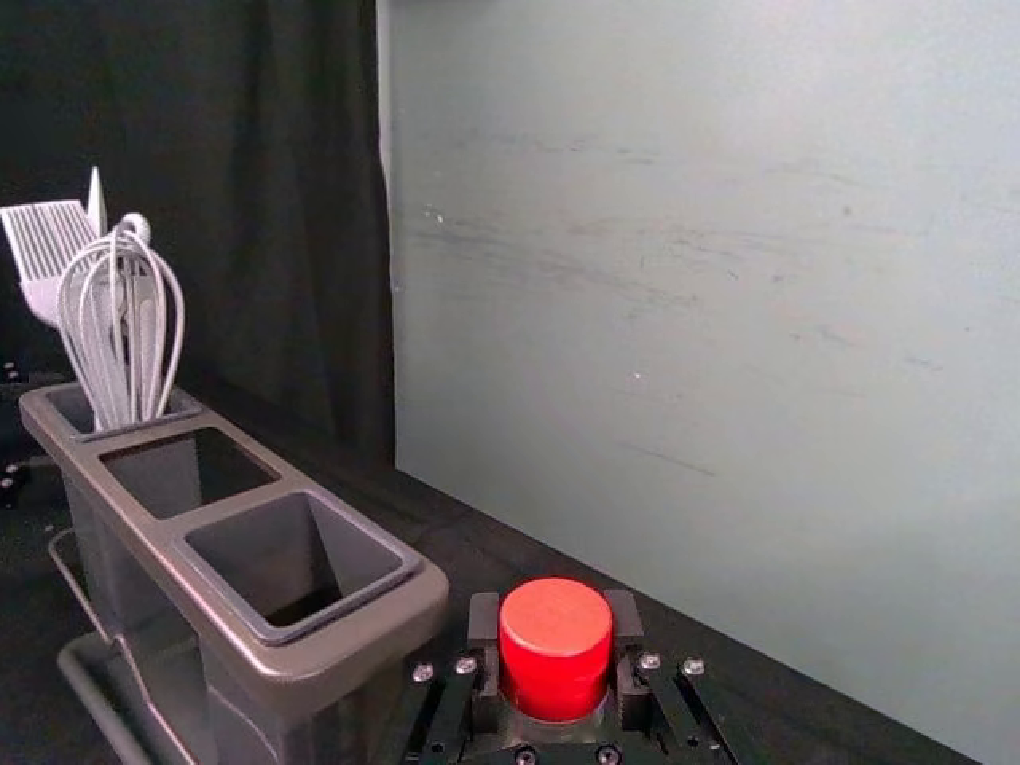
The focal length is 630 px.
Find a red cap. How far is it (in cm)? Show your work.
Pixel: (553, 620)
Endpoints: (501, 650), (609, 650)
Span in pixels = 609 − 501 = 108 px
Physical span ≈ 2.3 cm
Distance from the camera = focal length × physical span / span in pixels = 630 × 2.3 / 108 = 13.4 cm
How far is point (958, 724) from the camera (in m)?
0.61
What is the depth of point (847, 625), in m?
0.66
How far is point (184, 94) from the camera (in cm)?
75.5
